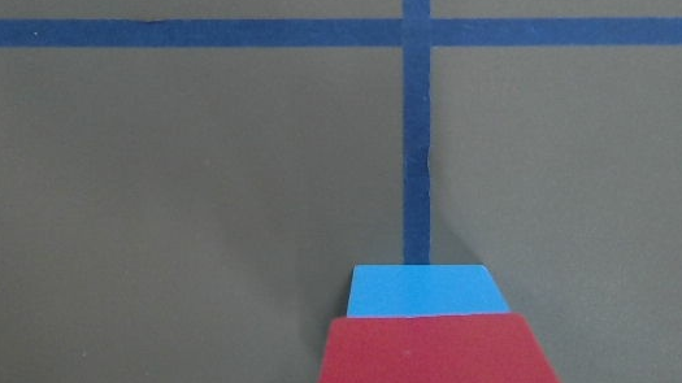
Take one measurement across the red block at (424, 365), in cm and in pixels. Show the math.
Physical size ≈ 5.2 cm
Edge pixels: (322, 365), (550, 365)
Size in pixels = 550 − 322 = 228 px
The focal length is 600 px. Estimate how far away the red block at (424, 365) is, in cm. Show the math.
Distance from the camera = focal length × physical size ÷ size in pixels = 600 × 5.2 ÷ 228 = 13.7 cm
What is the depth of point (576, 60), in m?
0.218
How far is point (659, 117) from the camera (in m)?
0.219
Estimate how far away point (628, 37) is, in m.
0.218
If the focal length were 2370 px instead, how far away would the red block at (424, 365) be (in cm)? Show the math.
Distance from the camera = focal length × physical size ÷ size in pixels = 2370 × 5.2 ÷ 228 = 54.1 cm
